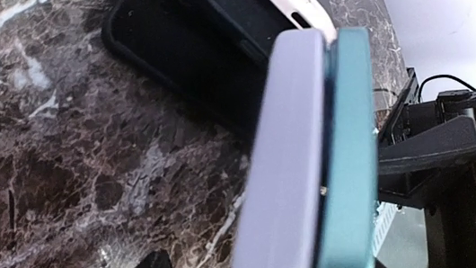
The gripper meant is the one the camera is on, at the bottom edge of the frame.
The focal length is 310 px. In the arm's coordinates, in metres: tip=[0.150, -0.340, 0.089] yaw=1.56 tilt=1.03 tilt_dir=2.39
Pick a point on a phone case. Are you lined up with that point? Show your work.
Phone case: at (154, 29)
Spot straight below the gripper: (258, 265)
Error right in the image ≈ -0.005 m
Error up in the image ≈ 0.111 m
Image right, in the arm's axes = (cos(yaw), sin(yaw)) = (cos(1.56), sin(1.56)) = (0.011, 1.000)
Image up, in the arm's axes = (-sin(yaw), cos(yaw)) = (-1.000, 0.011)
Move = error right × image right + error up × image up = -0.005 × (0.011, 1.000) + 0.111 × (-1.000, 0.011) = (-0.111, -0.004) m
New position = tip + move = (0.150, -0.340) + (-0.111, -0.004) = (0.039, -0.344) m
Length of the move = √((-0.111)² + (-0.004)²) = 0.111 m
Lined up (within 0.02 m)? 0.111 ≥ 0.02, so no
